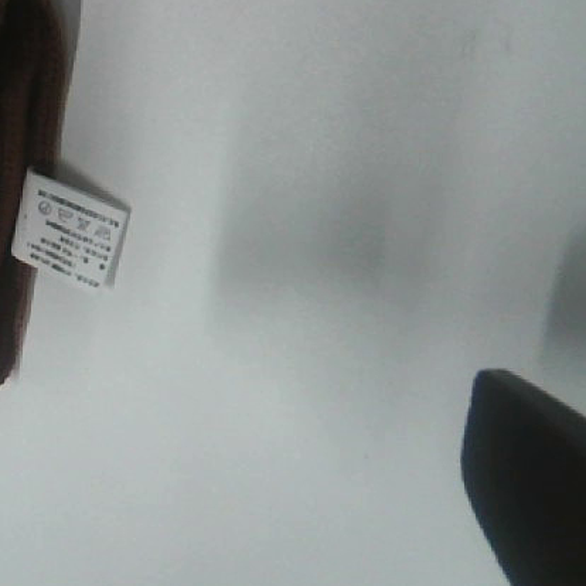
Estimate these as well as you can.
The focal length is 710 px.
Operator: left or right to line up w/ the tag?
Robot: left
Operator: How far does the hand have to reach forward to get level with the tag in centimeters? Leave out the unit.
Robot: 8
